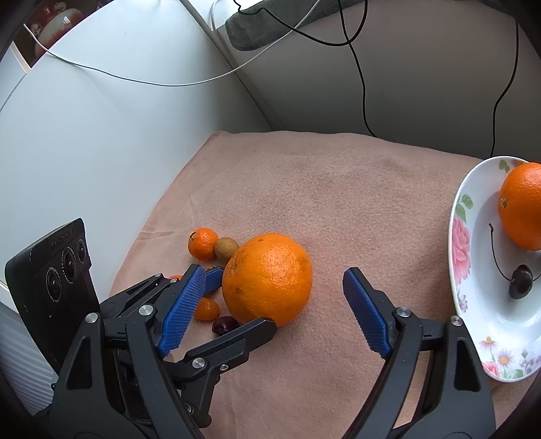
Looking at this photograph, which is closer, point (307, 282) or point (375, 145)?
point (307, 282)

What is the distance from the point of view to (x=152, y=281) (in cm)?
15.9

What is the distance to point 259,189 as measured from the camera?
24.3cm

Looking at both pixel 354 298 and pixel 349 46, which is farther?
pixel 349 46

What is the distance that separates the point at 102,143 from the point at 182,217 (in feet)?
0.605

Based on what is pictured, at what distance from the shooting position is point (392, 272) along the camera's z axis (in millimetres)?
132

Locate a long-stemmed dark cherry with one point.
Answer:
[521, 286]

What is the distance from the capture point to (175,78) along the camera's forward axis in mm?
292

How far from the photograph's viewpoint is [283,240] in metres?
0.139

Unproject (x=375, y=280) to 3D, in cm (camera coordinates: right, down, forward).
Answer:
(7.7, 5.0, 13.5)

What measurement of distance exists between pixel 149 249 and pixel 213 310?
18.8 cm

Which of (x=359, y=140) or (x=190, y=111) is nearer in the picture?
(x=359, y=140)

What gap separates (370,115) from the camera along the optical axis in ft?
1.007

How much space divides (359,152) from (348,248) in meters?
0.108

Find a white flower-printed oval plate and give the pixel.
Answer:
[473,270]

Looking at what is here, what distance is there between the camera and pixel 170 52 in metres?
0.261

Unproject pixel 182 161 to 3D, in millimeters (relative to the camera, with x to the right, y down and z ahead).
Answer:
(-169, -98, 357)

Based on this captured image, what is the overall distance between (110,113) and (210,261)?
0.281 metres

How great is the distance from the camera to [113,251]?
28.2 centimetres
